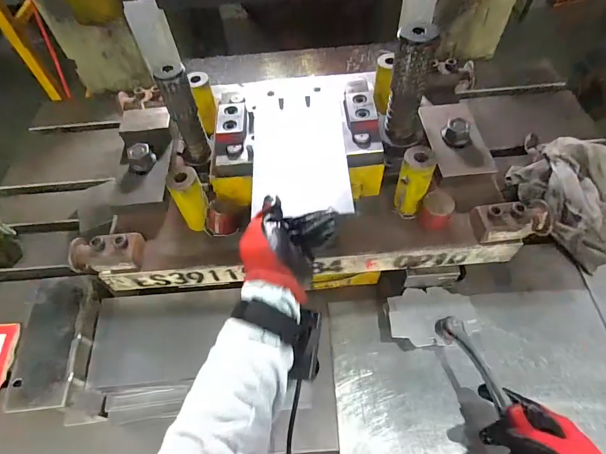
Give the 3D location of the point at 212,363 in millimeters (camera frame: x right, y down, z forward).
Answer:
(-80, 120, 332)

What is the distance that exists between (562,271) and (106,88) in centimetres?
103.5

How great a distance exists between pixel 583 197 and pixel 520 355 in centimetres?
28.3

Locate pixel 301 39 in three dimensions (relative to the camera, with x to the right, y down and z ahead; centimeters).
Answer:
(-1.1, -99.6, 201.1)

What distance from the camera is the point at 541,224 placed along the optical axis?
0.498m

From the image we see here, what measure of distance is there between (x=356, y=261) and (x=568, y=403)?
1.115ft

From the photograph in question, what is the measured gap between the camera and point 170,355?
1.779 feet

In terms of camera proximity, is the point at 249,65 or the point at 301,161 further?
the point at 249,65

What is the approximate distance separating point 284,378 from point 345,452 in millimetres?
233

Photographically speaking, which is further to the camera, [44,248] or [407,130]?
[44,248]

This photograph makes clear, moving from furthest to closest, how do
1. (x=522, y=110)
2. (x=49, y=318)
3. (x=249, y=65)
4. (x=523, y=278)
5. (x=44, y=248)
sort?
(x=249, y=65), (x=522, y=110), (x=44, y=248), (x=523, y=278), (x=49, y=318)

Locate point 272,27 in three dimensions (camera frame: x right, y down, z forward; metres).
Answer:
(-0.158, -1.044, 1.982)

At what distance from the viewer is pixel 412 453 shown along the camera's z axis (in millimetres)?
495

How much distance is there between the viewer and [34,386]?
432mm

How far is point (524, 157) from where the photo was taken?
0.750 m

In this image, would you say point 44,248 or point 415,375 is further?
point 44,248

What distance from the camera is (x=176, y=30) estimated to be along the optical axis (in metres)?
1.813

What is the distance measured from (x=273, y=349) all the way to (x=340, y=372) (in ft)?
0.837

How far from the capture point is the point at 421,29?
1.453 ft

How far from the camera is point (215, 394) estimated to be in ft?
1.025

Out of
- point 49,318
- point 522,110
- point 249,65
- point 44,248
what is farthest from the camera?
point 249,65

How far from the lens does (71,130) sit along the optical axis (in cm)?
94.8

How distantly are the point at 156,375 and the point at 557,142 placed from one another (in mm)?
777
